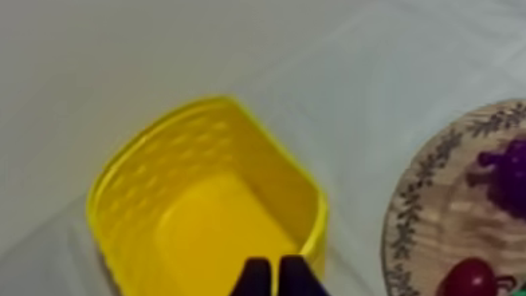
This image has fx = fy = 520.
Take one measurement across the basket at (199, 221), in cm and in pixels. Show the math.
Physical size ~ 19.8 cm
Edges: (105, 264), (301, 167)
Apparent size = sqrt((301 - 105)**2 + (264 - 167)**2) = 219 px
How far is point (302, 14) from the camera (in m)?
0.653
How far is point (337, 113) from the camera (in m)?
0.608
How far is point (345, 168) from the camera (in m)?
0.566
